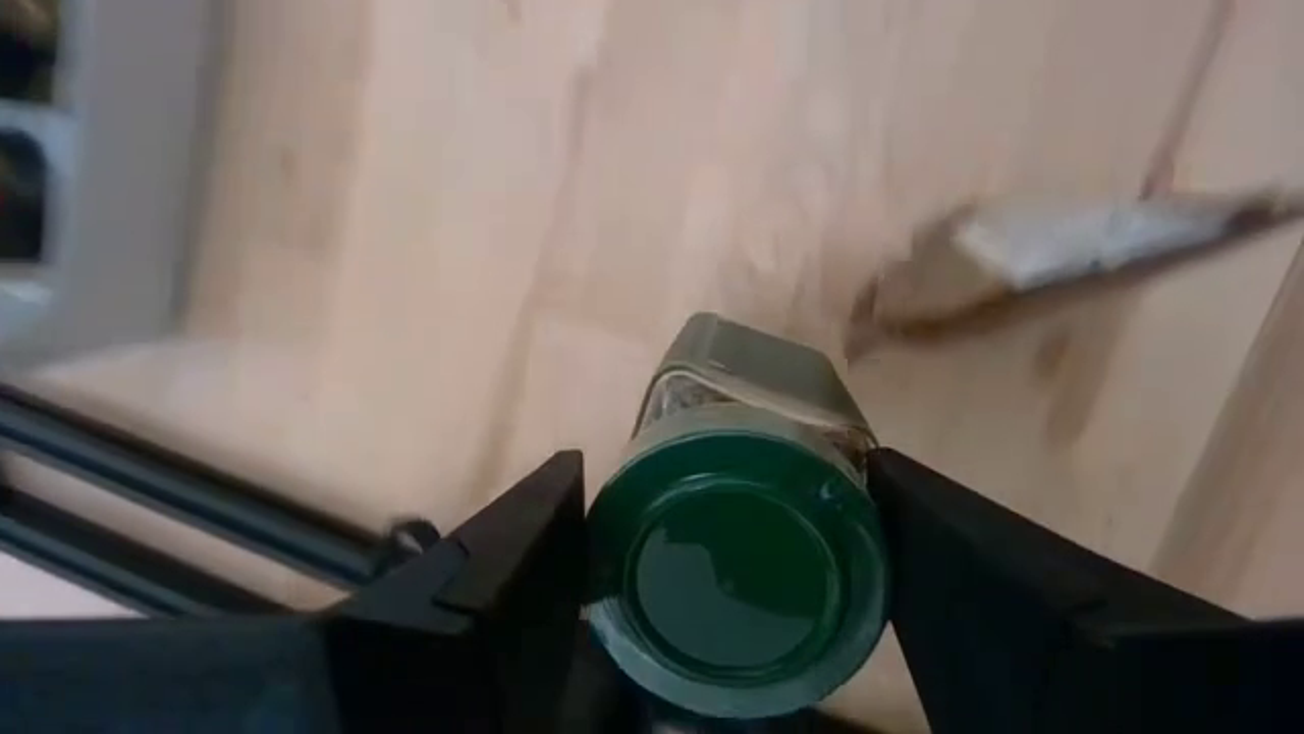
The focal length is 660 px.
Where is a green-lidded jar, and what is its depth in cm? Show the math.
Location: (738, 549)
Edge pixels: (618, 467), (888, 597)
Apparent span = √((888 − 618)² + (597 − 467)²) = 300 px
Physical span ≈ 3.9 cm
Distance from the camera = focal length × physical span / apparent span = 660 × 3.9 / 300 = 8.6 cm
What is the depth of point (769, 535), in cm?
8.4
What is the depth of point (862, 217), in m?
0.225
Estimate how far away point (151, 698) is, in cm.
3.6
